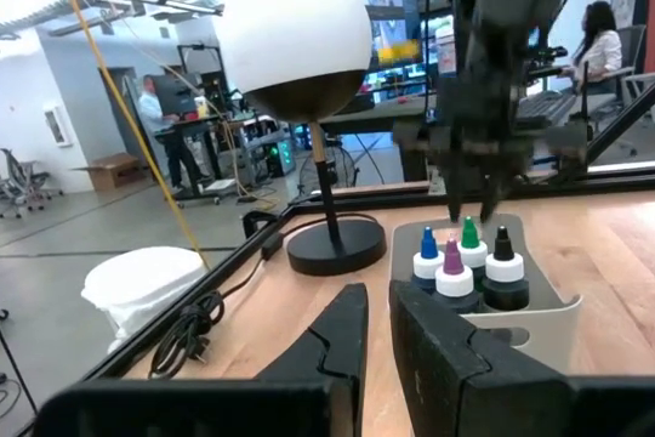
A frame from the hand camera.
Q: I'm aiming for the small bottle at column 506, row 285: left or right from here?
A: right
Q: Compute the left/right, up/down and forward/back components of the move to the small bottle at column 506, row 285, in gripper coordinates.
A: right by 11.9 centimeters / down by 9.3 centimeters / forward by 17.1 centimeters
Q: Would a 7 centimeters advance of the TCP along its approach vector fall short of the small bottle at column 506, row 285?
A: yes
